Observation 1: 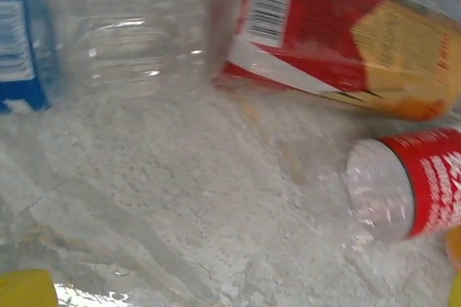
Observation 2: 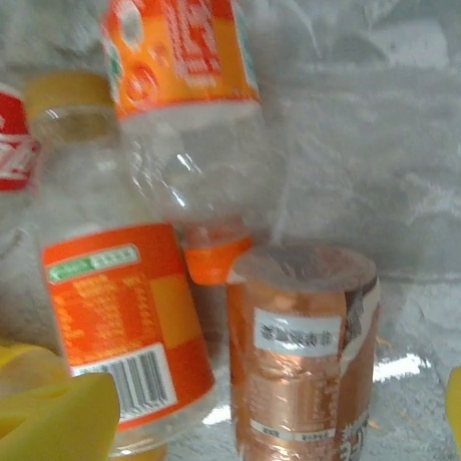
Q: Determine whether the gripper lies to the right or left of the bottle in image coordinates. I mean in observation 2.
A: right
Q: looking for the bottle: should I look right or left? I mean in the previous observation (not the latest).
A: right
